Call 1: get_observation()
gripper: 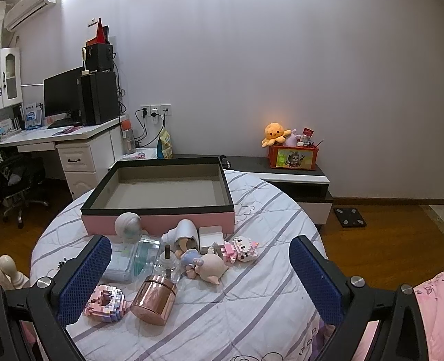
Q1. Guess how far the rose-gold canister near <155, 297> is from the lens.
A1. Roughly 0.210 m.

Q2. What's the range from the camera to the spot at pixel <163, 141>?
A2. 1.409 m from the camera.

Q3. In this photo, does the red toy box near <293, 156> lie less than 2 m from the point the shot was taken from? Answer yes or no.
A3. Yes

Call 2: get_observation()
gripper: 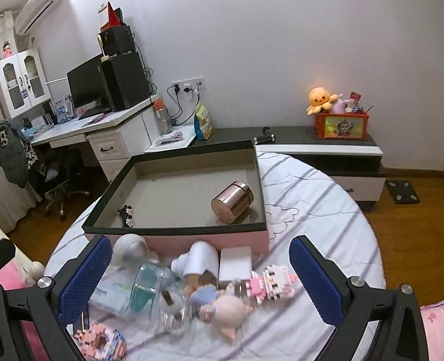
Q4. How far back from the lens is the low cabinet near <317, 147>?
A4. Close to 1.083 m.

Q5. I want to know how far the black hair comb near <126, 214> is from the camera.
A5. That's 0.363 m.

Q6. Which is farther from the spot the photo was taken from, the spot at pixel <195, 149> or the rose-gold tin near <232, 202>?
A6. It's the spot at pixel <195, 149>.

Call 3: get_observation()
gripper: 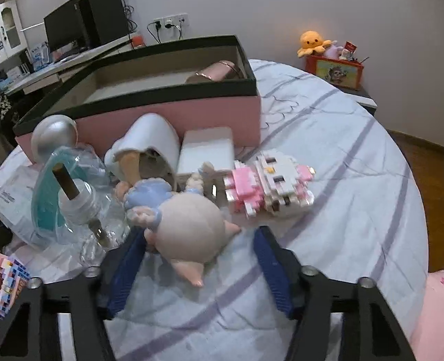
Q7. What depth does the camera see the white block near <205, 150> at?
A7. That's 0.149 m.

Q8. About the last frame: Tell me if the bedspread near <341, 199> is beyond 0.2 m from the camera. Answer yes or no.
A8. No

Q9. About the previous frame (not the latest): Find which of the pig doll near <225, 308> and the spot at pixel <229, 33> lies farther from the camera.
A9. The spot at pixel <229, 33>, I'd say.

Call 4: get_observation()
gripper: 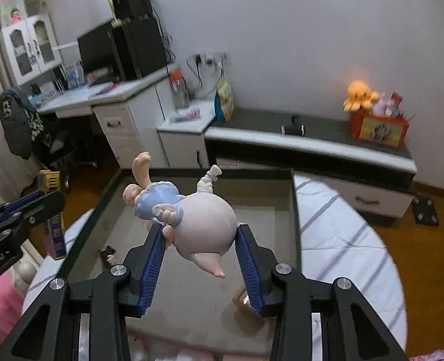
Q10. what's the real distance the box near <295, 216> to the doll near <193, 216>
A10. approx 0.175 m

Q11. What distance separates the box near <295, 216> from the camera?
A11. That's 0.243 m.

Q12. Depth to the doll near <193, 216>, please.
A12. 0.104 m, roughly.

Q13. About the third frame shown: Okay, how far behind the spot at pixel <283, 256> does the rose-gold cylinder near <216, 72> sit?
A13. Something like 0.114 m.

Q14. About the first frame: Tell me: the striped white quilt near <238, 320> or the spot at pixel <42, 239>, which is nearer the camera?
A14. It looks like the striped white quilt near <238, 320> is nearer.

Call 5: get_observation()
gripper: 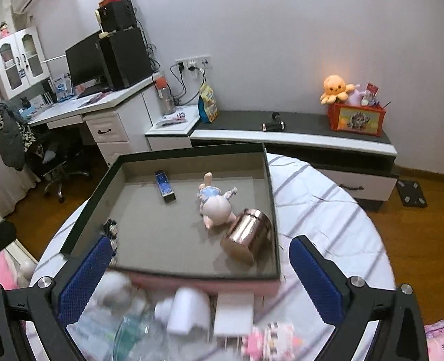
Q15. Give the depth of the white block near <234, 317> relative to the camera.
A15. 0.184 m or so.

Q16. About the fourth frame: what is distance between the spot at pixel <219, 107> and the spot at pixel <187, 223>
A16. 1.152 m

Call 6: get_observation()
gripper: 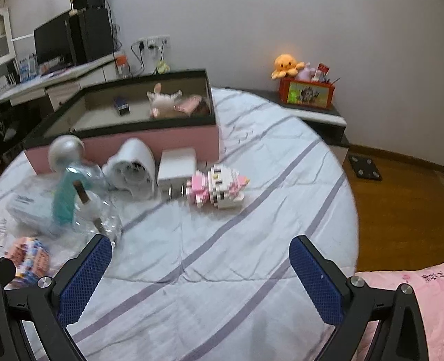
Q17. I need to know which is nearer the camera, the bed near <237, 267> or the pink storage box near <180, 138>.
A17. I'd say the bed.

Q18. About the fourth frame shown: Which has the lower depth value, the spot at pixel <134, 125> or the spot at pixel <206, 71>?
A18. It looks like the spot at pixel <134, 125> is nearer.

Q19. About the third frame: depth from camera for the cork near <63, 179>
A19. The camera is 0.078 m from the cork near <63, 179>.

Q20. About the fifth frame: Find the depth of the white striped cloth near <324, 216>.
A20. Approximately 0.283 m.

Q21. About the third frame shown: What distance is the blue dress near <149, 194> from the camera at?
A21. Close to 0.119 m.

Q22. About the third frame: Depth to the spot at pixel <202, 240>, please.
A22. 0.098 m.

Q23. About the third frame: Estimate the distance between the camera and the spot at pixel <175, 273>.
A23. Around 0.108 m.

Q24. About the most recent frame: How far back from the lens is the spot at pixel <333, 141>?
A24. 1.093 m or so.

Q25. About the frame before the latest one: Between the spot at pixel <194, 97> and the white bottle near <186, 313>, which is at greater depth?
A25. The spot at pixel <194, 97>.

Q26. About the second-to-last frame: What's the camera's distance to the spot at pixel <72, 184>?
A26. Roughly 1.693 m from the viewpoint.

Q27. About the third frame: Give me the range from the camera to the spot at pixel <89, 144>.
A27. Looks like 0.179 m.

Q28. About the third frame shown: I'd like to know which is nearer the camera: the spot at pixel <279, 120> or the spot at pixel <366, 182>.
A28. The spot at pixel <366, 182>, I think.

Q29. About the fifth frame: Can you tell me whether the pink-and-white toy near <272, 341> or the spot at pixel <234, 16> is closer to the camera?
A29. Pretty sure it's the pink-and-white toy near <272, 341>.

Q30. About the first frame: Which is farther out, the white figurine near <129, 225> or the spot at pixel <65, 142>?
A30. My answer is the spot at pixel <65, 142>.

